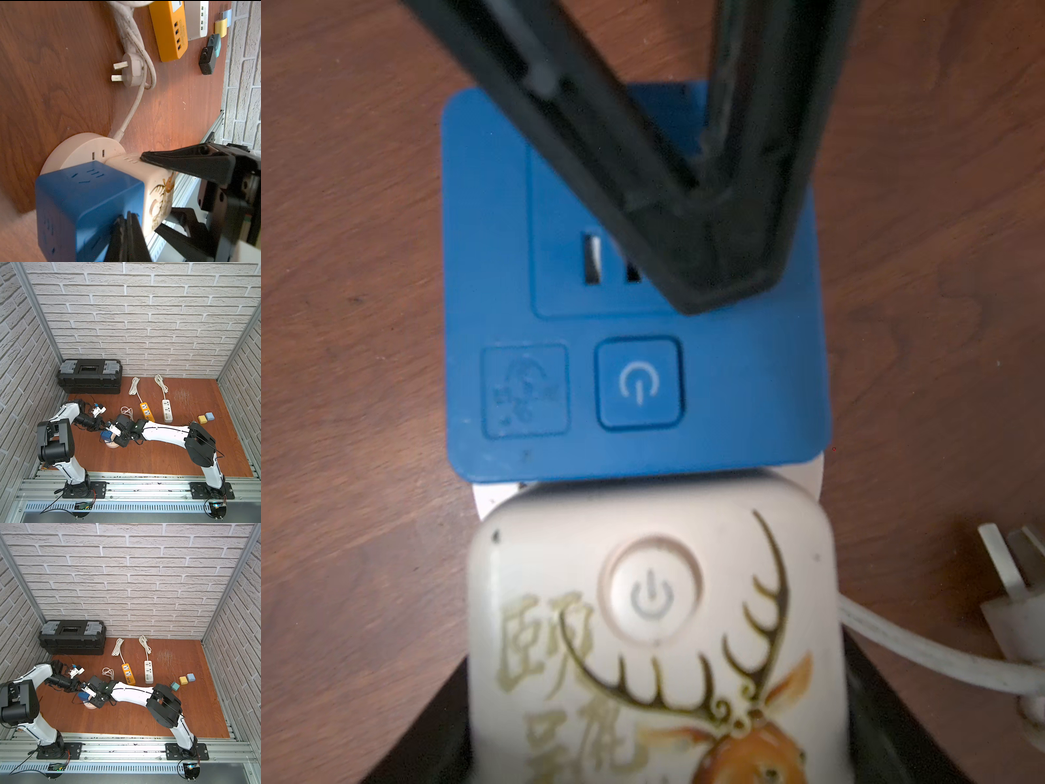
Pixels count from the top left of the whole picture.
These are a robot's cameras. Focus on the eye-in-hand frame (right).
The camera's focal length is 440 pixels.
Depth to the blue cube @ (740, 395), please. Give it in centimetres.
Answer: Roughly 6.8cm.
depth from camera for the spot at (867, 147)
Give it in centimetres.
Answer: That's 15.0cm.
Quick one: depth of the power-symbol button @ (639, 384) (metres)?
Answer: Somewhere near 0.069m.
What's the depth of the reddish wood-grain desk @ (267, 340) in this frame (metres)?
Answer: I'd estimate 0.151m.
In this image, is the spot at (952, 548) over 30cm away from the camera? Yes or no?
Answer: No
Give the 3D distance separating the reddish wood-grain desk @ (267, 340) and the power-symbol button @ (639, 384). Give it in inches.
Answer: Looks like 5.9in.
